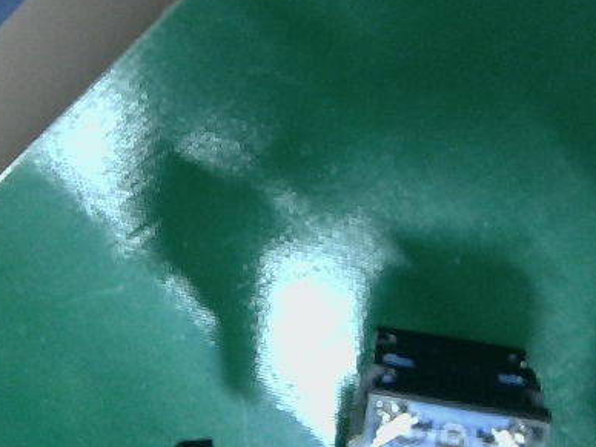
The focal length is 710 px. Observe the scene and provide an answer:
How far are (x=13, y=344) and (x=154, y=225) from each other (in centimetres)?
4.5

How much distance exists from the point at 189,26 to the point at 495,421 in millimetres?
90

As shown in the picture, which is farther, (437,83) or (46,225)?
(46,225)

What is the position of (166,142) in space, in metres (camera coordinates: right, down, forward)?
(-0.025, -0.016, 0.138)

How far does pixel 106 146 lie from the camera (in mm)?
140

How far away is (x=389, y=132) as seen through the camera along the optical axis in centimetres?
13.2

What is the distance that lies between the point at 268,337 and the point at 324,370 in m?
0.01

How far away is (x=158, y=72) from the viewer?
13.3 centimetres

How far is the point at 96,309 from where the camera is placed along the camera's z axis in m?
0.15

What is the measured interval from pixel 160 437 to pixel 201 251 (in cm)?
4.8

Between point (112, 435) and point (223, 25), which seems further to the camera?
point (112, 435)

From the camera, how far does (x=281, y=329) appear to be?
0.493 ft

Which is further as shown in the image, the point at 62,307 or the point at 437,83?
the point at 62,307

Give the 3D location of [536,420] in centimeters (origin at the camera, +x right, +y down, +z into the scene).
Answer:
(4.3, 3.5, 12.5)

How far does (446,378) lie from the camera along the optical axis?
135 millimetres

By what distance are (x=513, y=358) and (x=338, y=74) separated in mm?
67

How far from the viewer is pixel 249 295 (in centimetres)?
14.9

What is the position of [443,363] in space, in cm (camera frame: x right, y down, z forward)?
(2.9, 2.8, 13.9)

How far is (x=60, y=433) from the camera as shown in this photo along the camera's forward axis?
0.17m

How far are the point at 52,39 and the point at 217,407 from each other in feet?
0.38

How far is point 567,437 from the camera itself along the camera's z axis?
0.15 meters
